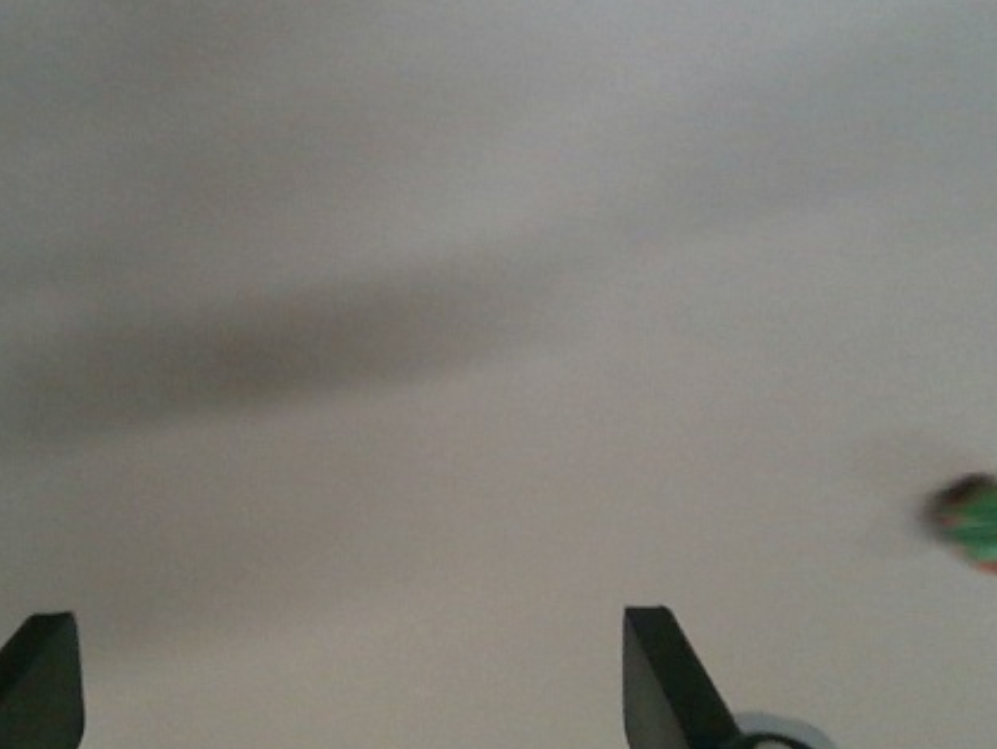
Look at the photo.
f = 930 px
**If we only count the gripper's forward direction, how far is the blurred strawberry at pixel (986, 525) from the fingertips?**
about 150 mm

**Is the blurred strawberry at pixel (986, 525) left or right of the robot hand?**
right

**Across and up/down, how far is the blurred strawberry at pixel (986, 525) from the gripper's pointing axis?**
212 mm to the right, 41 mm down

